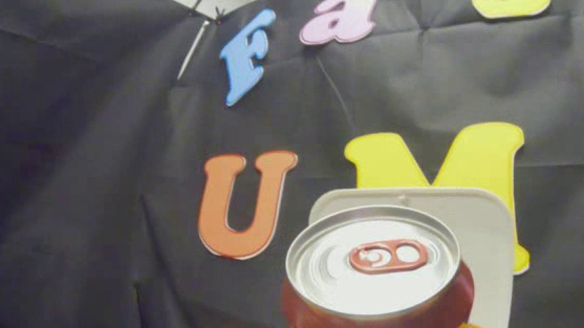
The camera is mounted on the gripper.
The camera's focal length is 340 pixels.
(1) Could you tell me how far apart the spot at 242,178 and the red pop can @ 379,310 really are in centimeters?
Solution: about 79.1 centimeters
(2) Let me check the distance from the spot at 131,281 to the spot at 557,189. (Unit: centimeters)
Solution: about 113.7 centimeters
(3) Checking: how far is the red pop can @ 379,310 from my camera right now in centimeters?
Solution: about 8.0 centimeters
